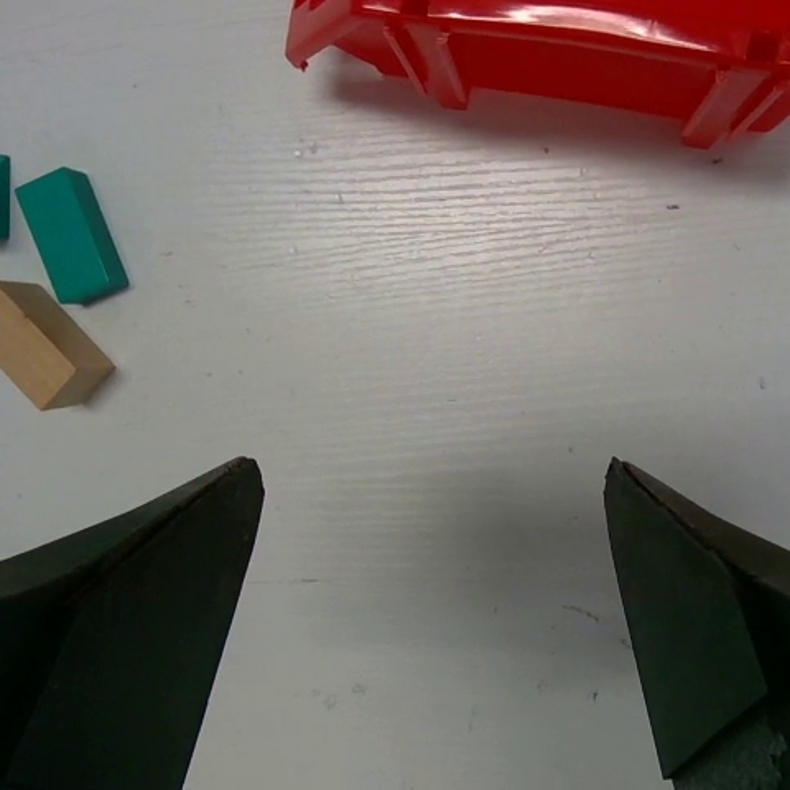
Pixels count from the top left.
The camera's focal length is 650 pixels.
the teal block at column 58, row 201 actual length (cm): 5
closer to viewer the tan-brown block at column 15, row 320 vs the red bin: red bin
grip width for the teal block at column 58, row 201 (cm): 3
